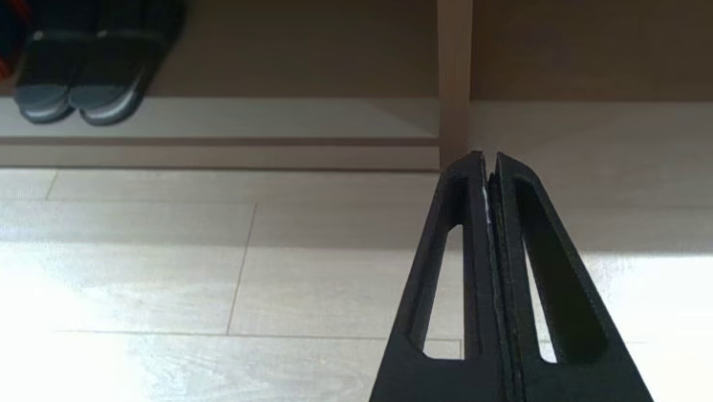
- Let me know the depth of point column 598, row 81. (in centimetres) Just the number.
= 92.0
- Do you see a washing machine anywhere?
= no
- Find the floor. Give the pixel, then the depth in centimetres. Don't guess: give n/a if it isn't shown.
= column 106, row 326, 81.8 cm
